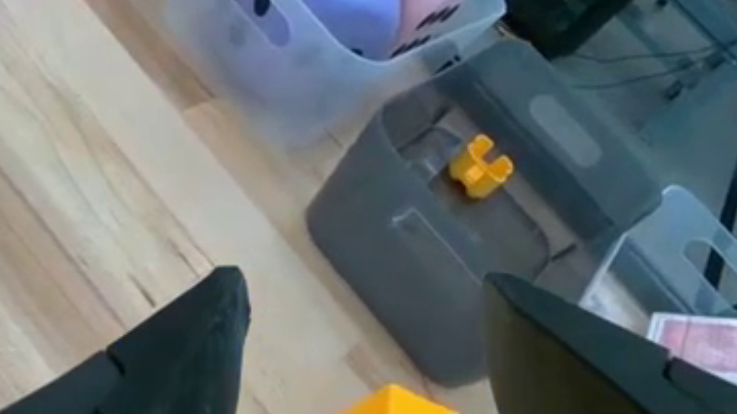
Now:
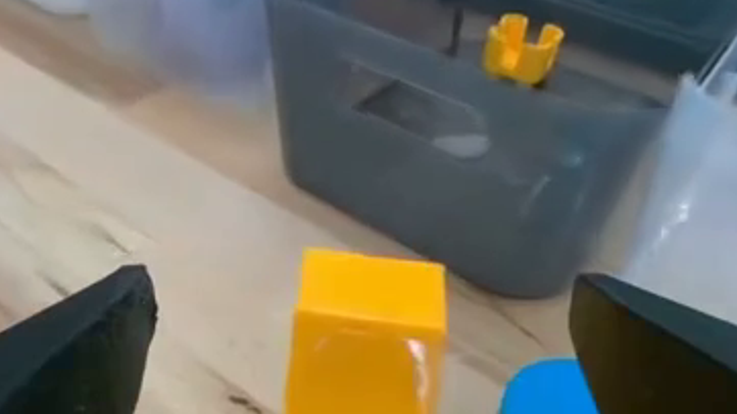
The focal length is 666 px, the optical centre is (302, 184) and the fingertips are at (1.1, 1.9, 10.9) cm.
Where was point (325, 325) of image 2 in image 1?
out of view
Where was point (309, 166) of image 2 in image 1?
[332, 237]
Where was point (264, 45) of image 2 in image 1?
[325, 124]
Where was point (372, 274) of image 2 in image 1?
out of view
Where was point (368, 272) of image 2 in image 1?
[423, 412]
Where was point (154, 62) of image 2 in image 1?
[215, 72]
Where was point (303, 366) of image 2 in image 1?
out of view
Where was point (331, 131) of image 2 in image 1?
[361, 223]
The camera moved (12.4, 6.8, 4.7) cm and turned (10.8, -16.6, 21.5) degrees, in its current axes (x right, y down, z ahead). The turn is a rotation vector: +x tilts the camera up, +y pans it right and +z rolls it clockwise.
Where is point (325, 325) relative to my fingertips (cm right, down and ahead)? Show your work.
Same point in image 1: out of view, so can't triangulate
Depth by eye ≈ 13.6 cm
Right of the camera = (x − centre x) × depth ÷ focal length = (325 − 302) × 13.6 ÷ 666 = 0.5 cm
Down from the camera = (y − centre y) × depth ÷ focal length = (325 − 184) × 13.6 ÷ 666 = 2.9 cm
Offset = (right, down, depth) − fingertips = (0.5, 2.9, 13.6) − (1.1, 1.9, 10.9) = (-0.6, 1.0, 2.7) cm
Between the fingers? no
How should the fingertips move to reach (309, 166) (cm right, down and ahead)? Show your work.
Same point in image 1: (332, 237)
Lens distortion: small
Corrected for the turn = (332, 237) rotated by (-10.8, 16.6, -21.5) degrees = (578, 317)
Shift in x = 578 − 309 = 269 px
Pixels from centre = 578 − 302 = 276 px
Depth = (focal length × move right − pixels from centre × move ahead) ÷ shift = (666 × 12.4 − 276 × 4.7) ÷ 269 = (8258.4 − 1297.2) ÷ 269 = 6961.2 ÷ 269 = 25.9 cm
Right of the camera = (x − centre x) × depth ÷ focal length = (309 − 302) × 25.9 ÷ 666 = 0.3 cm
Down from the camera = (y − centre y) × depth ÷ focal length = (166 − 184) × 25.9 ÷ 666 = -0.7 cm
Offset = (right, down, depth) − fingertips = (0.3, -0.7, 25.9) − (1.1, 1.9, 10.9) = (-0.8, -2.6, 15.0) cm
Between the fingers? no
